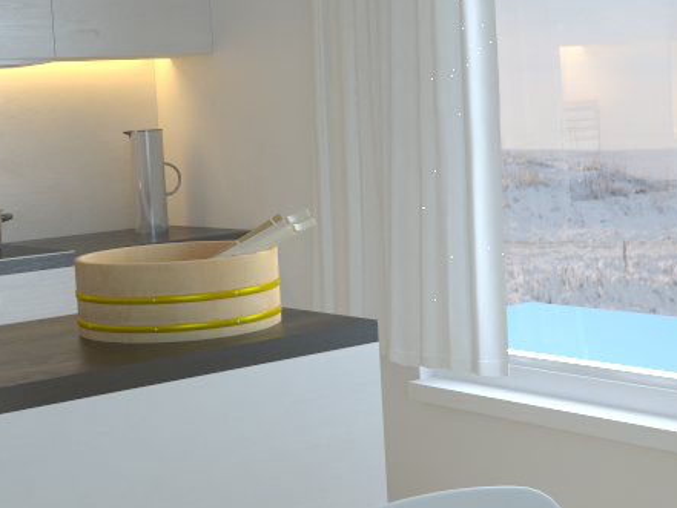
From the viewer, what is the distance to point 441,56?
360cm

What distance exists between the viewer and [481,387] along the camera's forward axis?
3.79 metres

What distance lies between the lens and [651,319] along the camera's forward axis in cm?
340

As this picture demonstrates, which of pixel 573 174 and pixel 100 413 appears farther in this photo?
pixel 573 174

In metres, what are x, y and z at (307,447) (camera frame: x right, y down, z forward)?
(-0.05, 0.33, 2.37)

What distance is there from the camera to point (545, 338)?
368 centimetres

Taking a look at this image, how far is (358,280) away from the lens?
156 inches

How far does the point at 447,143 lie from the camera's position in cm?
361

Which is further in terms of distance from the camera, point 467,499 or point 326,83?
point 326,83

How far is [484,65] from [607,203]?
477 mm

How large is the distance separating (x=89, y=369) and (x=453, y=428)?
6.27ft

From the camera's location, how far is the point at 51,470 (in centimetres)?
206

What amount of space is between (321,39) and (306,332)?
1.84 metres

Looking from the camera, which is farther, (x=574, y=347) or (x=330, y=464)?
(x=574, y=347)

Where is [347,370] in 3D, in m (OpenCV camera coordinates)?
(0.02, 0.21, 2.42)

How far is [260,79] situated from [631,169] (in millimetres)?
1444

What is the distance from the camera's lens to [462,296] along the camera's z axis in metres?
3.66

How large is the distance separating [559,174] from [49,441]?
1.89 meters

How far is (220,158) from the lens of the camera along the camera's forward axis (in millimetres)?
4623

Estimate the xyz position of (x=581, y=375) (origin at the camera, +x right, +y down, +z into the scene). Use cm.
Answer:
(62, 31, 357)

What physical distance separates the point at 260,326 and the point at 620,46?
1.42m

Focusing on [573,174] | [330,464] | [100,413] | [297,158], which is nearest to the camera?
[100,413]

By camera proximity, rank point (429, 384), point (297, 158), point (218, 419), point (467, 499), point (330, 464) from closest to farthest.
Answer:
point (467, 499) < point (218, 419) < point (330, 464) < point (429, 384) < point (297, 158)
